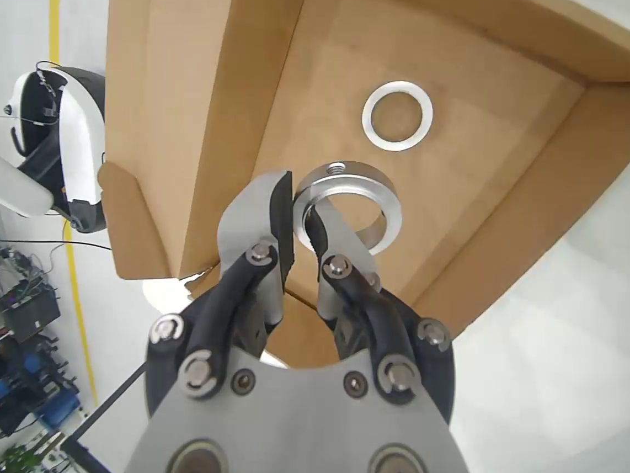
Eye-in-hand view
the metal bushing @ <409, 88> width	49 millimetres
